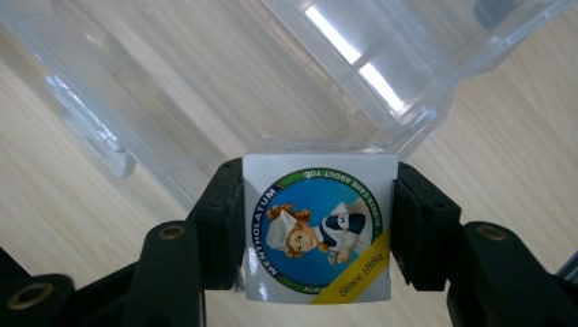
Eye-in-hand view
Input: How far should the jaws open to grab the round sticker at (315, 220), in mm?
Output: roughly 36 millimetres
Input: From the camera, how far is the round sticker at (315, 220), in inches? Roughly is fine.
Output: roughly 3 inches
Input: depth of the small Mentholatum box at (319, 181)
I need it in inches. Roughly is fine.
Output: roughly 3 inches
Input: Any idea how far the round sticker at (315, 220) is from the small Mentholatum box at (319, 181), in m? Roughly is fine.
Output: roughly 0.01 metres
